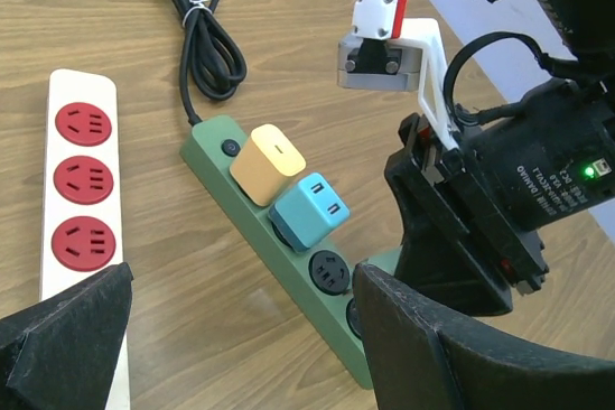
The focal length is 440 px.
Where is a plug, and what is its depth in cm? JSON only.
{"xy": [264, 166], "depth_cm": 30.5}
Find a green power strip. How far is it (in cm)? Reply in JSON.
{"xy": [203, 152], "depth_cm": 34.0}
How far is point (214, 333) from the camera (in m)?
0.307
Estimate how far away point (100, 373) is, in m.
0.122
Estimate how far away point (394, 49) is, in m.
0.200
